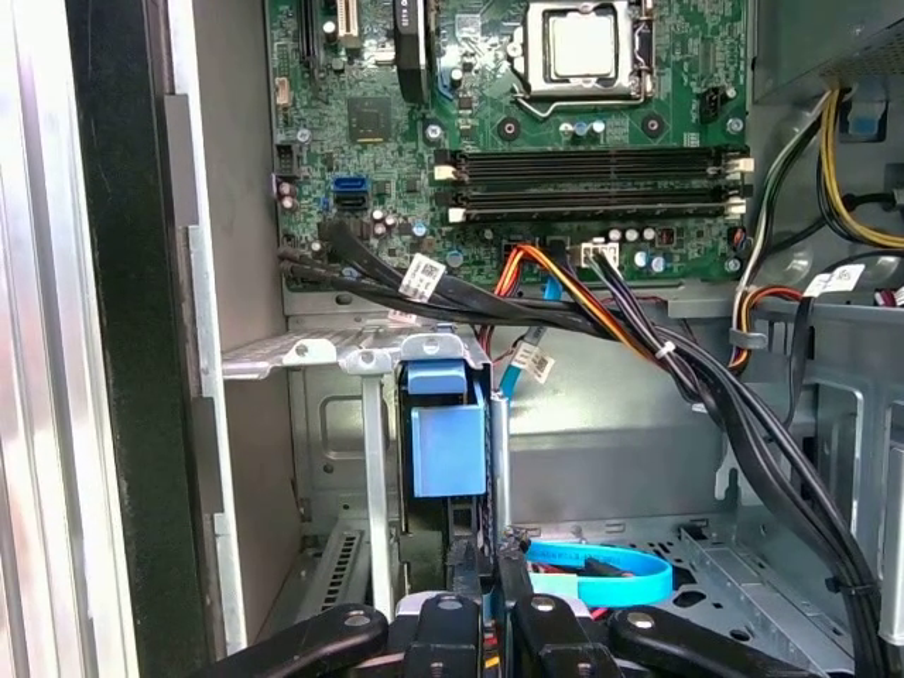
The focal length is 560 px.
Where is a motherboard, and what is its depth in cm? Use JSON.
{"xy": [469, 127], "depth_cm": 28.4}
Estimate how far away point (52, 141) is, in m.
0.132
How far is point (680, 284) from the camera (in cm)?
30.9
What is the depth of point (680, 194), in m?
0.285
